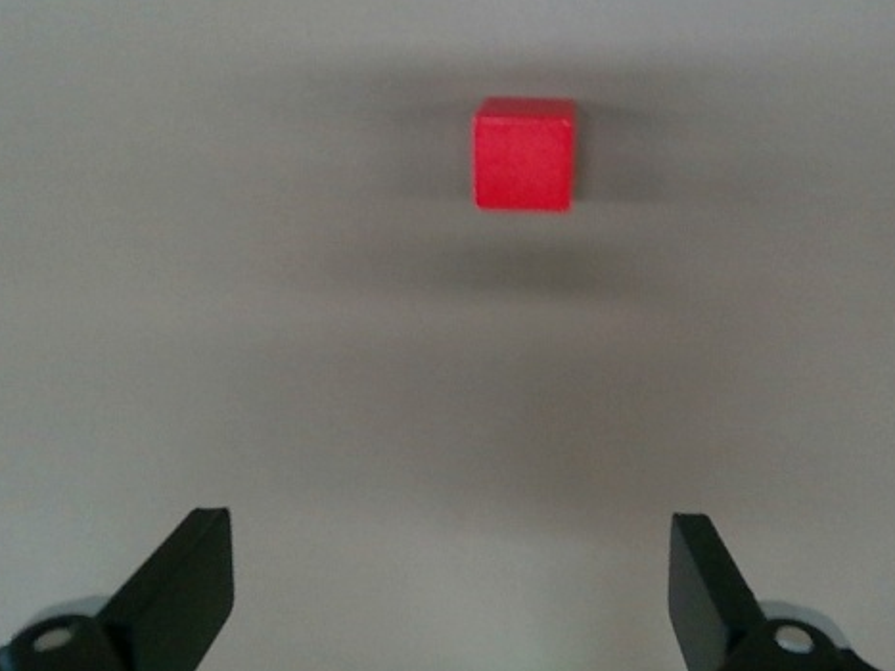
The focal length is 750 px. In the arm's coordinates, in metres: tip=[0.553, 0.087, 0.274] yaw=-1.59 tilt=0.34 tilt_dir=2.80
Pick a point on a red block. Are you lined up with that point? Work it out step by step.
Red block: at (522, 135)
Spot straight below the gripper: (527, 190)
Gap right in the image ≈ -0.003 m
Gap up in the image ≈ 0.028 m
Image right, in the arm's axes = (cos(yaw), sin(yaw)) = (cos(-1.59), sin(-1.59)) = (-0.019, -1.000)
Image up, in the arm's axes = (-sin(yaw), cos(yaw)) = (1.000, -0.019)
Move = gap right × image right + gap up × image up = -0.003 × (-0.019, -1.000) + 0.028 × (1.000, -0.019) = (0.028, 0.002) m
New position = tip + move = (0.553, 0.087) + (0.028, 0.002) = (0.581, 0.089) m
Length of the move = √(0.028² + 0.002²) = 0.028 m
Lined up (within 0.02 m)? 0.028 ≥ 0.02, so no
